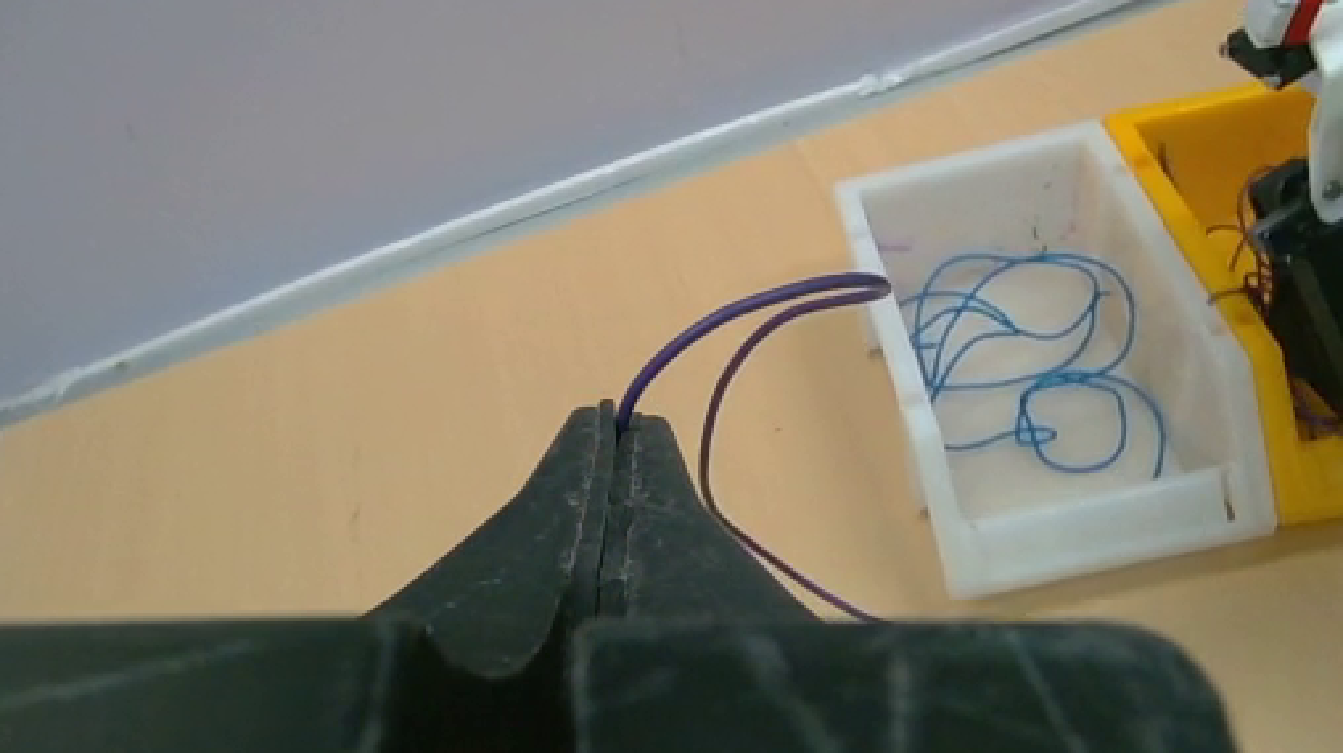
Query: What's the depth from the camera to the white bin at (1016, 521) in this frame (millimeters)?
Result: 380 millimeters
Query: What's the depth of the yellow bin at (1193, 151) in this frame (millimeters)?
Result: 463 millimeters
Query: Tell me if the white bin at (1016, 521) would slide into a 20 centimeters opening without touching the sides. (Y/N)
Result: Y
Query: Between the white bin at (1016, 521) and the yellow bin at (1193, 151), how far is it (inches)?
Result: 8.0 inches
